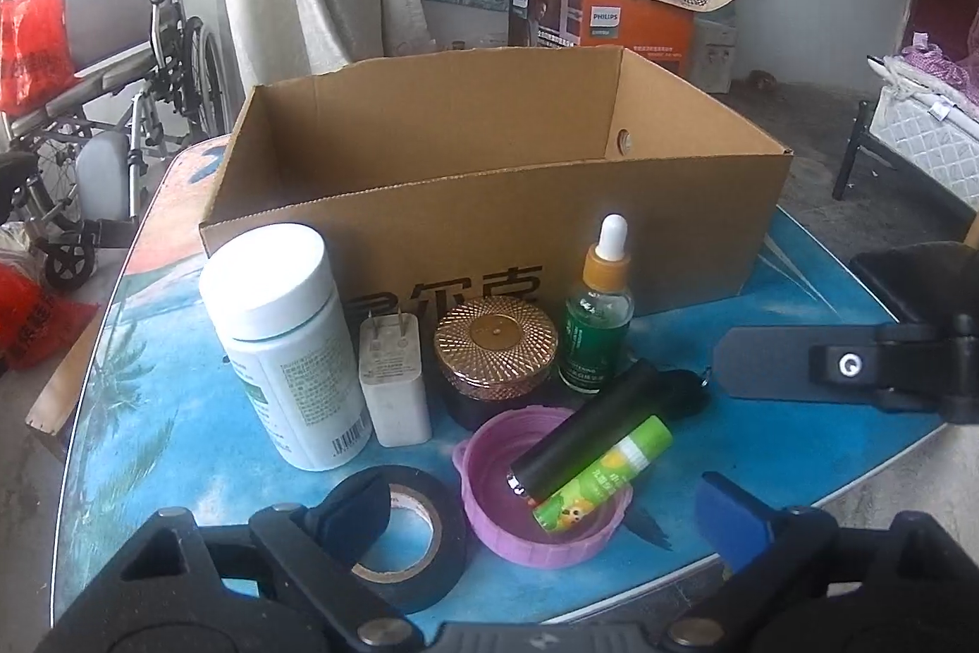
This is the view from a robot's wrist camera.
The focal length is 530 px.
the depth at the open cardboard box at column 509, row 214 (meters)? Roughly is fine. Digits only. 0.24
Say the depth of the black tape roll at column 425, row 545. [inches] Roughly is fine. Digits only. 8
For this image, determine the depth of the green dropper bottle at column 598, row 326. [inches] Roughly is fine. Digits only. 10
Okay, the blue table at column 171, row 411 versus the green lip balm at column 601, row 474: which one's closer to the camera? green lip balm
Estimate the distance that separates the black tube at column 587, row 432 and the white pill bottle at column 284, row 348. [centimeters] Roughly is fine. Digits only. 13
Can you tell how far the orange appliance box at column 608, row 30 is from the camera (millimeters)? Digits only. 1299
